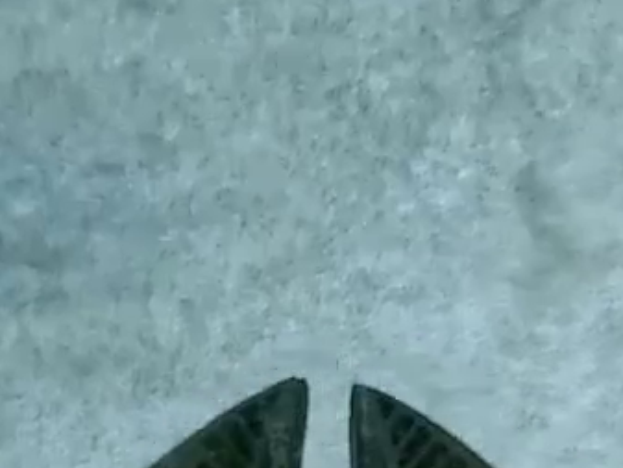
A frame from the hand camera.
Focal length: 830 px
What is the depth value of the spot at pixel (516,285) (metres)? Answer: about 0.178 metres
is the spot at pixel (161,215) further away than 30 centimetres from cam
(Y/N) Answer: N
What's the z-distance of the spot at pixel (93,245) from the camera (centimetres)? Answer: about 17.1 centimetres
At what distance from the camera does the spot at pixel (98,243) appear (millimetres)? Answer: about 171 millimetres
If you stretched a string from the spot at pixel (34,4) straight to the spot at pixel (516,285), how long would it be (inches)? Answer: about 4.4 inches
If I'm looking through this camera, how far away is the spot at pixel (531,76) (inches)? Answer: about 6.8 inches
